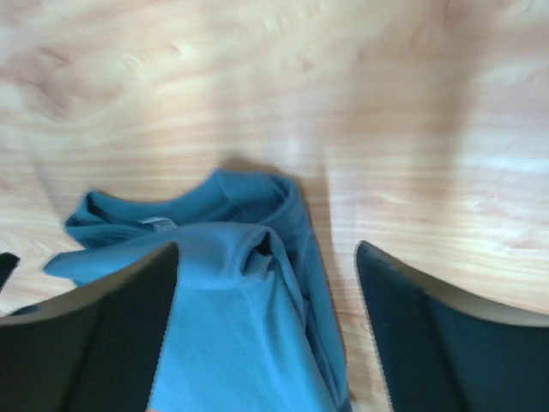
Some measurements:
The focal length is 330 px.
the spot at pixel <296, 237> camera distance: 21 cm
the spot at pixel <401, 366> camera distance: 10 cm
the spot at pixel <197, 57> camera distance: 21 cm
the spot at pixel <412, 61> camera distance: 16 cm
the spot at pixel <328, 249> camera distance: 22 cm
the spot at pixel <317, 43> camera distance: 17 cm
